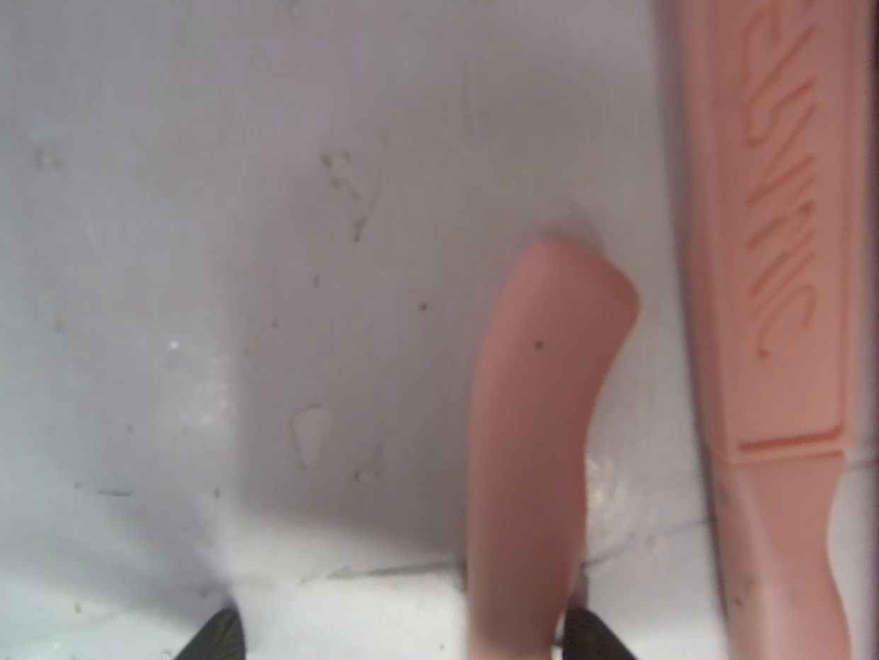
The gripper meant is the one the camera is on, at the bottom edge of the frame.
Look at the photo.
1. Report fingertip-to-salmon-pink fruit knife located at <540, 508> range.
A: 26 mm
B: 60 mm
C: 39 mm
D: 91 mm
C
